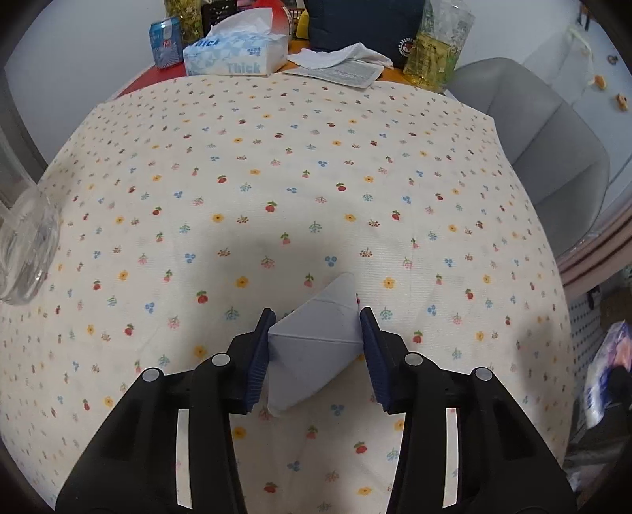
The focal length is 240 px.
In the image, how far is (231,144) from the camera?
188 mm

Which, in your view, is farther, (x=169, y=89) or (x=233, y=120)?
(x=169, y=89)

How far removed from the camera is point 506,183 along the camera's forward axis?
0.221 m

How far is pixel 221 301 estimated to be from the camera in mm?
128

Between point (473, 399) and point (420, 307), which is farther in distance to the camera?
point (420, 307)

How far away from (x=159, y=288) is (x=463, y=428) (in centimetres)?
16.6

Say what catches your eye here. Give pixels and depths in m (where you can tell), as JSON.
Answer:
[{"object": "triangular peak", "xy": [316, 348], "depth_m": 0.103}, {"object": "clear plastic water jug", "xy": [24, 253]}, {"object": "cream flower-print tablecloth", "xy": [316, 178], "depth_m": 0.178}]

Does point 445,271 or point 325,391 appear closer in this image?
point 325,391

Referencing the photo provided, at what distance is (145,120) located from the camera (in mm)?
206

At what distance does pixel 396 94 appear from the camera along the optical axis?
0.270 meters

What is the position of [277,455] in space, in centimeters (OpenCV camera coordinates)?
(-2.0, 10.5, 9.2)

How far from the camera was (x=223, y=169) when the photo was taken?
0.570ft

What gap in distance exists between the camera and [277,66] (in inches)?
10.72

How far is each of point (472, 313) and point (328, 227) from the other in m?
0.118

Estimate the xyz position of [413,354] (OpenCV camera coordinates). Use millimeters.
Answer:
(36, 37, 78)

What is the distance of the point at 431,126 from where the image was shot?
0.245 metres

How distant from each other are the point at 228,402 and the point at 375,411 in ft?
0.280

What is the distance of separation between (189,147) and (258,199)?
0.097 metres
